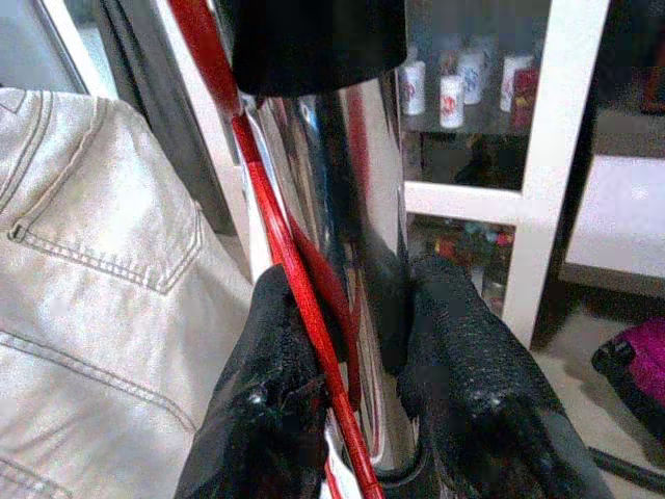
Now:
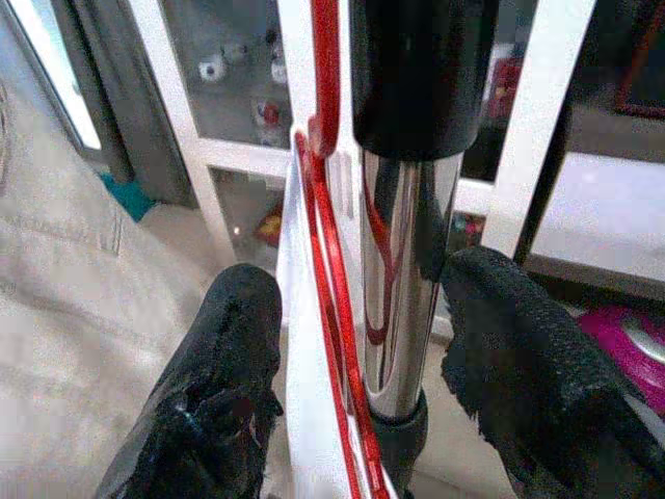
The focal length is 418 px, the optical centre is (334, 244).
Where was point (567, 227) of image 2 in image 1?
[602, 232]
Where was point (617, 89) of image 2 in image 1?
[644, 90]
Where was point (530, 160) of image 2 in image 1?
[556, 166]
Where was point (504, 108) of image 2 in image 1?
[526, 117]
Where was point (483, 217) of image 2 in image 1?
[513, 228]
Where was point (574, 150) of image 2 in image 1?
[600, 153]
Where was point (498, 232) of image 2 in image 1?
[529, 242]
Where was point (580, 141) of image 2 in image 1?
[604, 144]
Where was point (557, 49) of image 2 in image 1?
[572, 54]
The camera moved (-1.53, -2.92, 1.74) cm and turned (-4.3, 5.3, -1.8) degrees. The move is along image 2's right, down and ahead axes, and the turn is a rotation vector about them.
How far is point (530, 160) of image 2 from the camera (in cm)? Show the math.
Match in image 1: (556, 166)
Lens distortion: small
Corrected for the turn = (556, 166) rotated by (4.3, -5.3, 1.8) degrees = (514, 143)
Shift in y = 143 - 160 = -17 px
Pixels from centre = 143 - 244 = -101 px
Depth = (focal length × move down - pixels from centre × move ahead) / shift = (418 × (-2.92) - (-101) × 1.74) / (-17) = (-1220.56 - (-175.74)) / (-17) = -1044.82 / (-17) = 61.5 cm
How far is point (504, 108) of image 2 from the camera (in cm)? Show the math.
Match in image 1: (526, 117)
Lens distortion: small
Corrected for the turn = (526, 117) rotated by (4.3, -5.3, 1.8) degrees = (489, 93)
Shift in x = 489 - 504 = -15 px
Pixels from centre = 489 - 334 = 155 px
Depth = (focal length × move right - pixels from centre × move ahead) / shift = (418 × (-1.53) - 155 × 1.74) / (-15) = (-639.54 - 269.7) / (-15) = -909.24 / (-15) = 60.6 cm
